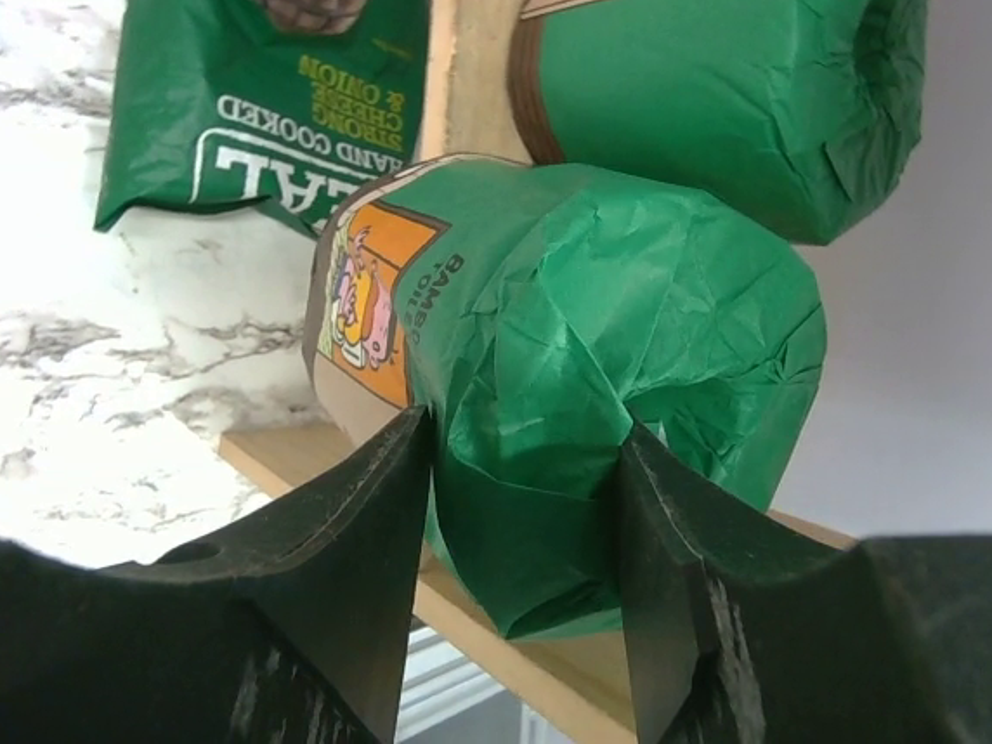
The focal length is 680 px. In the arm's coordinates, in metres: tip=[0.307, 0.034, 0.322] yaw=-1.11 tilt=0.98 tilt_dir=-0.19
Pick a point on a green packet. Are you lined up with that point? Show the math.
Green packet: pixel (548, 306)
Going straight down, the gripper lands at: (159, 311)
Gap right in the image ≈ -0.012 m, after correcting for the viewing angle (in raw pixels, the point is right of the landing spot)
Gap up in the image ≈ 0.028 m
Image right, in the arm's axes = (cos(yaw), sin(yaw)) = (cos(-1.11), sin(-1.11)) = (0.445, -0.896)
Image up, in the arm's axes = (-sin(yaw), cos(yaw)) = (0.896, 0.445)
Move = gap right * image right + gap up * image up = -0.012 * (0.445, -0.896) + 0.028 * (0.896, 0.445) = (0.020, 0.023) m
Goal = tip + move = (0.307, 0.034) + (0.020, 0.023) = (0.327, 0.057) m
Length of the move = sqrt(0.020^2 + 0.023^2) = 0.030 m
Lined up (within 0.02 m)? 0.030 >= 0.02, so no
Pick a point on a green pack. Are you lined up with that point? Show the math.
Green pack: pixel (734, 54)
Going straight down, the gripper lands at: (159, 311)
Gap right in the image ≈ 0.074 m
Gap up in the image ≈ 0.087 m
Image right, in the arm's axes = (cos(yaw), sin(yaw)) = (cos(-1.11), sin(-1.11)) = (0.445, -0.896)
Image up, in the arm's axes = (-sin(yaw), cos(yaw)) = (0.896, 0.445)
Move = gap right * image right + gap up * image up = 0.074 * (0.445, -0.896) + 0.087 * (0.896, 0.445) = (0.111, -0.028) m
Goal = tip + move = (0.307, 0.034) + (0.111, -0.028) = (0.418, 0.006) m
Length of the move = sqrt(0.111^2 + (-0.028)^2) = 0.114 m
Lined up (within 0.02 m)? 0.114 >= 0.02, so no
